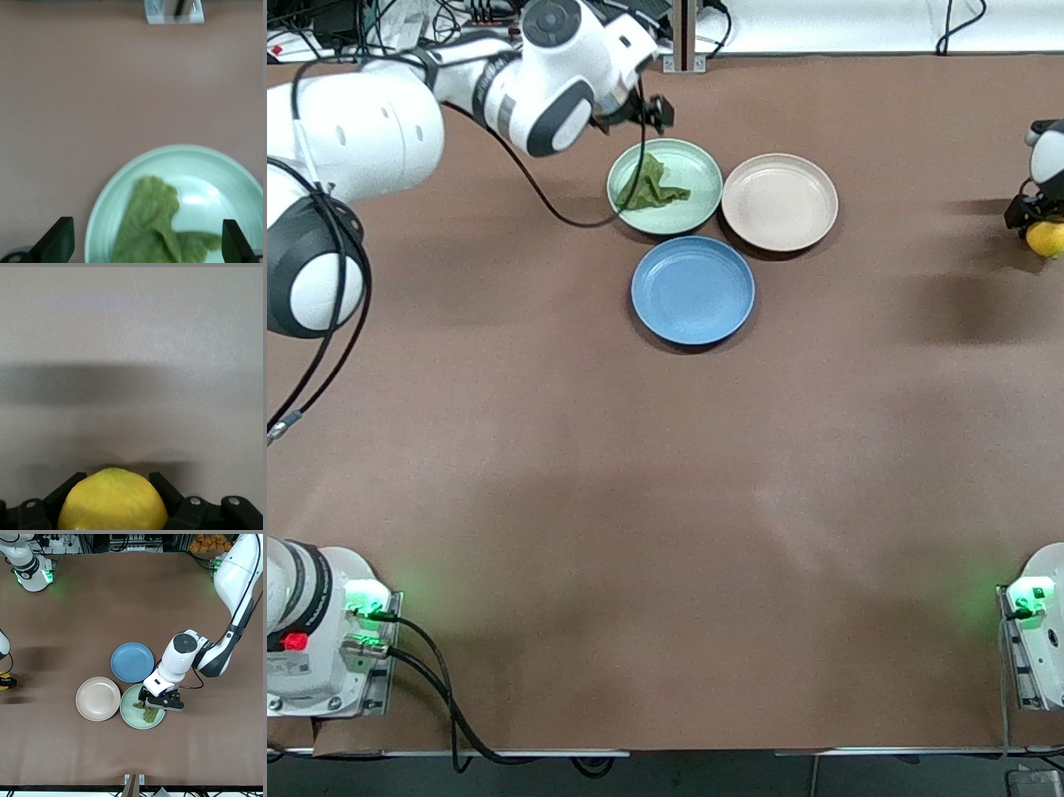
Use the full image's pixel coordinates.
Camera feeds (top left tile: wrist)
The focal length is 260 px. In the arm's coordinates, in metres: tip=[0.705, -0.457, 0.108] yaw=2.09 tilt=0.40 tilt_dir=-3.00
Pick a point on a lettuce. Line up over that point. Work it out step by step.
Lettuce: at (149, 244)
Where the gripper would land: (140, 223)
Error right in the picture: about 0.010 m
Error up in the picture: about -0.019 m
Picture right, in the arm's axes = (cos(yaw), sin(yaw)) = (cos(2.09), sin(2.09)) = (-0.496, 0.868)
Picture up, in the arm's axes = (-sin(yaw), cos(yaw)) = (-0.868, -0.496)
Move = error right * picture right + error up * picture up = 0.010 * (-0.496, 0.868) + (-0.019) * (-0.868, -0.496) = (0.012, 0.018) m
Goal = tip + move = (0.705, -0.457) + (0.012, 0.018) = (0.717, -0.439) m
Distance to move = sqrt(0.012^2 + 0.018^2) = 0.022 m
Lined up to begin with (within 0.02 m)? 0.022 >= 0.02, so no
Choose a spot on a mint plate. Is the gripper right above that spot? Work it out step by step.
Mint plate: at (228, 184)
Where the gripper would land: (140, 223)
Error right in the picture: about 0.096 m
Error up in the picture: about 0.037 m
Picture right, in the arm's axes = (cos(yaw), sin(yaw)) = (cos(2.09), sin(2.09)) = (-0.496, 0.868)
Picture up, in the arm's axes = (-sin(yaw), cos(yaw)) = (-0.868, -0.496)
Move = error right * picture right + error up * picture up = 0.096 * (-0.496, 0.868) + 0.037 * (-0.868, -0.496) = (-0.080, 0.065) m
Goal = tip + move = (0.705, -0.457) + (-0.080, 0.065) = (0.625, -0.392) m
Distance to move = sqrt((-0.080)^2 + 0.065^2) = 0.103 m
Lined up (within 0.02 m)? 0.103 >= 0.02, so no
